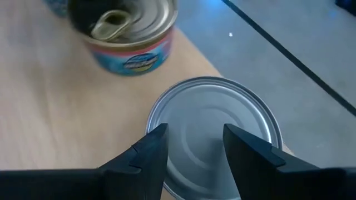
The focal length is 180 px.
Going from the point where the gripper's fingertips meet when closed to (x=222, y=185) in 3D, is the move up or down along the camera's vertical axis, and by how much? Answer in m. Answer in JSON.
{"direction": "down", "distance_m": 0.029}

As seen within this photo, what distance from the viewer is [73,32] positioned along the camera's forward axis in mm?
173

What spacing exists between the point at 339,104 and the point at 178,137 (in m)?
1.746

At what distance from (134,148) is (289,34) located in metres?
1.965

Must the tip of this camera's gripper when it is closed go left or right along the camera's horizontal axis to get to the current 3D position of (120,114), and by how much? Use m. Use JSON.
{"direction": "left", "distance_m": 0.059}

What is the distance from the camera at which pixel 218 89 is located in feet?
0.394

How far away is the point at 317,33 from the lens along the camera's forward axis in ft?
5.498

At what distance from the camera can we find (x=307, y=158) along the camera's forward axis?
117.8 centimetres

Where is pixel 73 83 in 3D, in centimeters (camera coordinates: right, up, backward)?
(-9.0, 1.4, -15.0)

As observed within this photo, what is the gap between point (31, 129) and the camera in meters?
0.131

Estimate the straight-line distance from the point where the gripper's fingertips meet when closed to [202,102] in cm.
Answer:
1.8

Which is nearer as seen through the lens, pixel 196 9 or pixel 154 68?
pixel 154 68

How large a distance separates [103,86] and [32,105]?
0.177 ft

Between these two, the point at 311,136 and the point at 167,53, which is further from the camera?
the point at 311,136

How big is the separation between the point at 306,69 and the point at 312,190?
1.780 m

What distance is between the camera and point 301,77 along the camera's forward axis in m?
1.449

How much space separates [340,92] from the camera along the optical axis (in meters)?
1.413

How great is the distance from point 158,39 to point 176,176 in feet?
0.311

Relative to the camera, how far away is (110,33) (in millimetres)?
125

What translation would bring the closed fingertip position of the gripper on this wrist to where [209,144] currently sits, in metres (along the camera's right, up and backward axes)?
(0.006, -0.008, 0.001)

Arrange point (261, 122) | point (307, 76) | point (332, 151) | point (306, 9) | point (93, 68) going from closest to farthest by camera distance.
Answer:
point (261, 122) → point (93, 68) → point (332, 151) → point (307, 76) → point (306, 9)

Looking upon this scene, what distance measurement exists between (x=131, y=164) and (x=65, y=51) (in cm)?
15.0

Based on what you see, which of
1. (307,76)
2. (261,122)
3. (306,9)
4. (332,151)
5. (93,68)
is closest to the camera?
(261,122)

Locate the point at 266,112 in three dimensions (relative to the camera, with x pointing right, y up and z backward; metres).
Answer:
(0.055, -0.008, -0.117)

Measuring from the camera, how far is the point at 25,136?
12.9 cm

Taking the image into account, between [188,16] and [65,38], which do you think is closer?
[65,38]

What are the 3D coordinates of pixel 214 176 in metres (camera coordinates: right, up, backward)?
(0.019, -0.043, -0.102)
